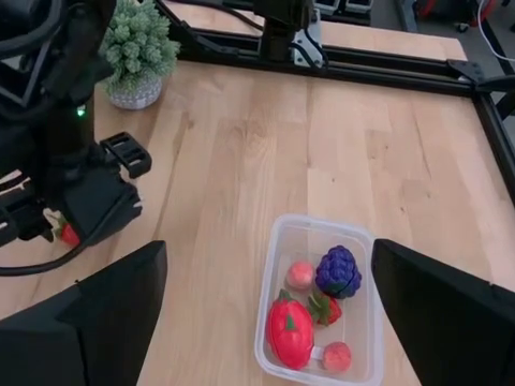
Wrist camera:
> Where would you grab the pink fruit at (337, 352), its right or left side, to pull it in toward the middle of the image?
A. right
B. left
B
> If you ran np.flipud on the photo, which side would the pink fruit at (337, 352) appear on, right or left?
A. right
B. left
A
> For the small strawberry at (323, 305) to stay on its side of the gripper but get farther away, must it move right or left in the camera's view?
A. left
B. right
B
